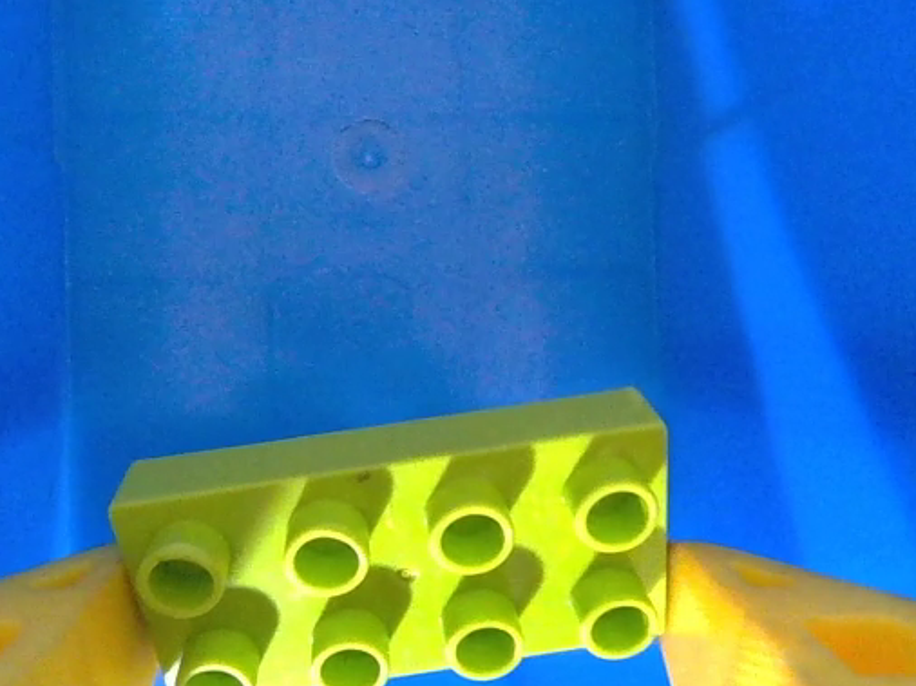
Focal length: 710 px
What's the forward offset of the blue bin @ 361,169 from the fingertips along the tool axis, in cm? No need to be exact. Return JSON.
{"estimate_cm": 8}
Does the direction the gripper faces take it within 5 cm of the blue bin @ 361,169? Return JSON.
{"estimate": true}
